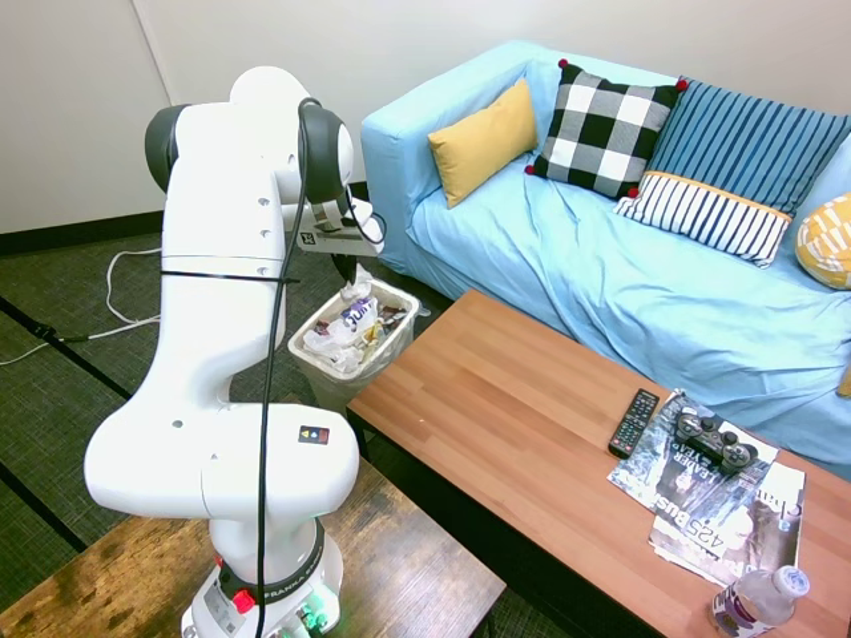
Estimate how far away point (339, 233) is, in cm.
111.3
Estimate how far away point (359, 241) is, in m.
1.106
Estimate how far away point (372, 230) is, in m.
1.090
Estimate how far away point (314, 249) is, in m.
1.168
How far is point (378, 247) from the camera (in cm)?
111.0
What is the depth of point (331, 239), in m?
1.131
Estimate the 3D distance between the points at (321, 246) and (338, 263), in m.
0.057
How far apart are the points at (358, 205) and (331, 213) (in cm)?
14.3
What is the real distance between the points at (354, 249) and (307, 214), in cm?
19.3
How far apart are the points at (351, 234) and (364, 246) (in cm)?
3.7
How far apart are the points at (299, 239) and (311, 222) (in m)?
0.213
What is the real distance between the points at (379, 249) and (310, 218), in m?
0.200
